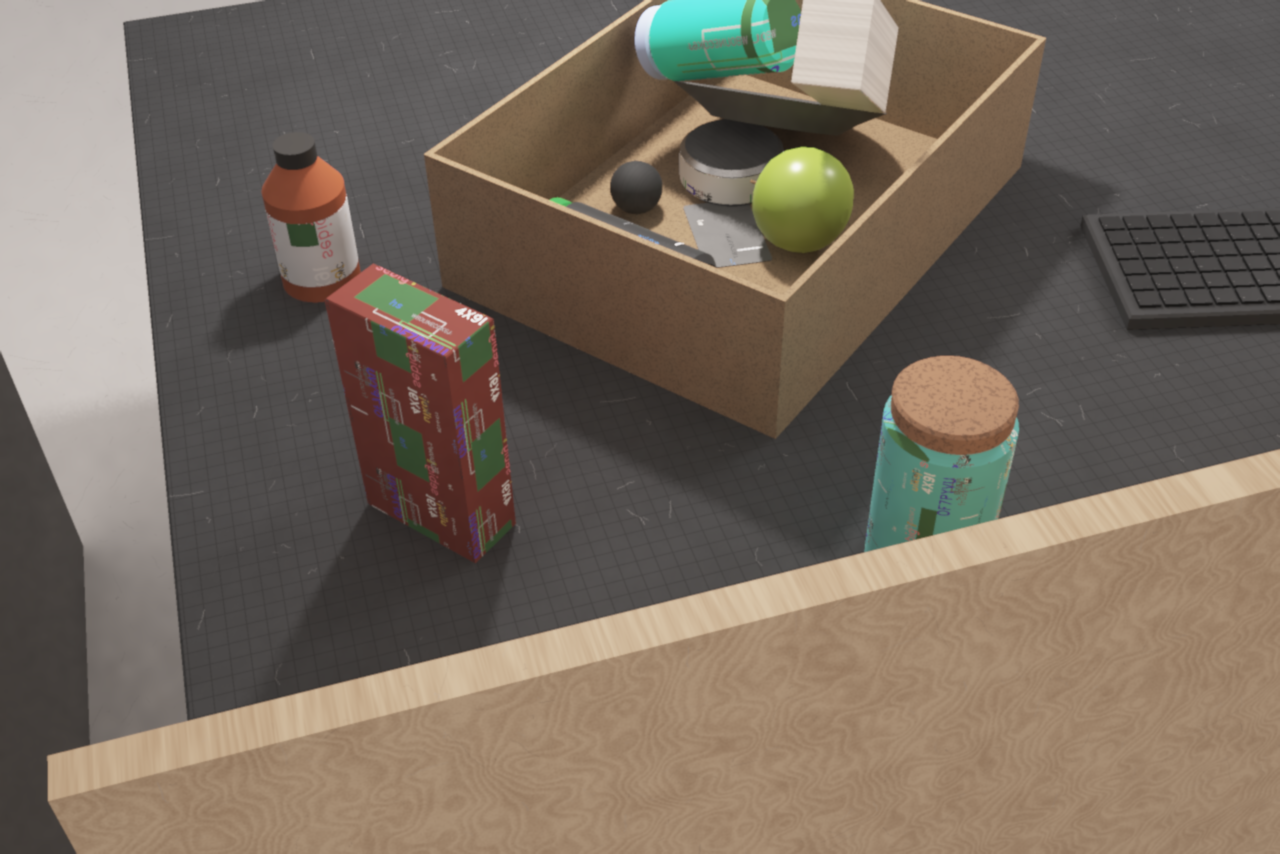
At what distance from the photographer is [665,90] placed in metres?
1.265

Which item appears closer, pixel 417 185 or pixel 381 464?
pixel 381 464

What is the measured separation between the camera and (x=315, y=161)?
3.417 ft

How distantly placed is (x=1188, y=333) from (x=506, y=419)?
1.652 ft

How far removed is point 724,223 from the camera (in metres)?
1.158

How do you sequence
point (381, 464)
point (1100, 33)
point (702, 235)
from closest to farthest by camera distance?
1. point (381, 464)
2. point (702, 235)
3. point (1100, 33)

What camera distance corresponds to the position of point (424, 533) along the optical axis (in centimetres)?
92.1

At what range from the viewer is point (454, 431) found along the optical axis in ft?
2.712

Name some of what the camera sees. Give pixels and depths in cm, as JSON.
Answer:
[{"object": "box", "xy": [425, 409], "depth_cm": 83.1}, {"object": "can", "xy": [726, 160], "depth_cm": 116.1}]

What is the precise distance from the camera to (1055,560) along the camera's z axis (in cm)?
60.7

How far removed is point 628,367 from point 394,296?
248mm

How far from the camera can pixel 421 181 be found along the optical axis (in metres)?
1.215

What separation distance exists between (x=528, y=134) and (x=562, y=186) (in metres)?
0.079

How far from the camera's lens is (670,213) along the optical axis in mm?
1171

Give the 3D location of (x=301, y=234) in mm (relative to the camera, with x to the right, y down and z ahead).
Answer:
(-248, -141, 1055)

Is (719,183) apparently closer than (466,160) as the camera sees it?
No

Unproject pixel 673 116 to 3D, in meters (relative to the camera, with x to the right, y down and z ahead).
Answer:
(0.030, -0.276, 1.278)

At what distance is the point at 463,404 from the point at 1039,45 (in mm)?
590
